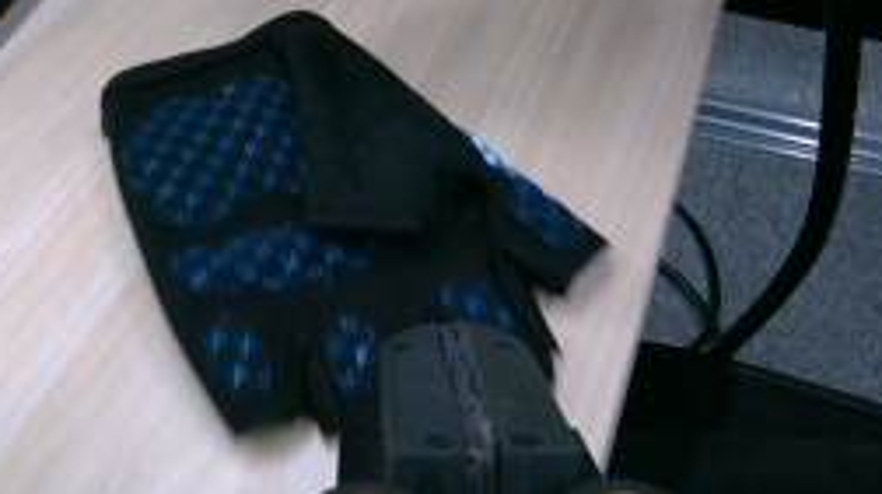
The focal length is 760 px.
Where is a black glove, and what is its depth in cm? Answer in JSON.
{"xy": [341, 225], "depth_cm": 16.4}
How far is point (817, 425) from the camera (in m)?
0.322
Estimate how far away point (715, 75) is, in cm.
120.4
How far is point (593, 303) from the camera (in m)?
0.168
